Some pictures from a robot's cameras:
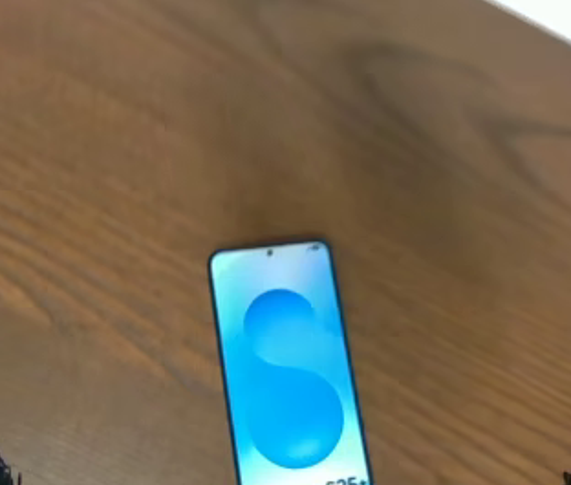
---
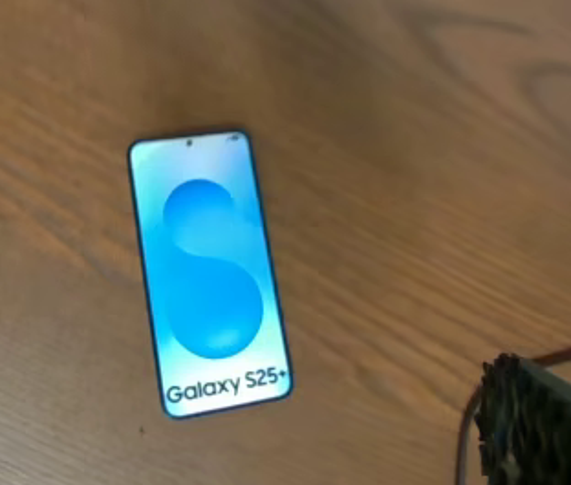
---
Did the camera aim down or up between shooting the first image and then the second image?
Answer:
down
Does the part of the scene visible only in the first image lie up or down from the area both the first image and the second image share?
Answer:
up
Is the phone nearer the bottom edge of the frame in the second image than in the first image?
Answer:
no
